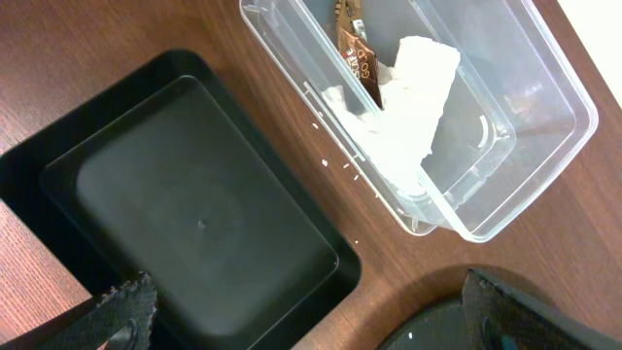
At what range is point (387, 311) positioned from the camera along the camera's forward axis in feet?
1.139

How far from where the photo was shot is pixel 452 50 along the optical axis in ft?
1.138

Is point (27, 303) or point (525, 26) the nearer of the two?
point (27, 303)

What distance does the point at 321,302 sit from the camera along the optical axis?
12.36 inches

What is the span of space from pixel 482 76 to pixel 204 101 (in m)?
0.317

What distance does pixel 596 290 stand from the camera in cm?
41.9

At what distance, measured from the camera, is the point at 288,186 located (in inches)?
12.68

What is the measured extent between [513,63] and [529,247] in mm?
228

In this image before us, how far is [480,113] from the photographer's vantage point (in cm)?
38.2

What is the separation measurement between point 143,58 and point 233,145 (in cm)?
11.8

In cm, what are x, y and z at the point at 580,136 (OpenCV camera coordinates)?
(24.8, -3.6, 28.8)

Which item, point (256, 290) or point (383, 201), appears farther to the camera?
point (383, 201)

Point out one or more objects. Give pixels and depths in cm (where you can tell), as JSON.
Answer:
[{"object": "white napkin", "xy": [413, 87], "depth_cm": 33.2}, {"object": "clear tub", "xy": [505, 107]}, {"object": "brown-gold wrapper", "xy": [359, 58], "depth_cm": 30.6}, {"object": "shallow black bin", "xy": [194, 214], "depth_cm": 30.6}]

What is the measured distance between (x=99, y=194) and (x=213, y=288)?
5.38 inches

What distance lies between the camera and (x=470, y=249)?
0.376 metres

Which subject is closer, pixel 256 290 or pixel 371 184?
pixel 256 290

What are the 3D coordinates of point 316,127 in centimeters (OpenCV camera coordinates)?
(0.5, -5.1, 33.7)

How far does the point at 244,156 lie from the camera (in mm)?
319
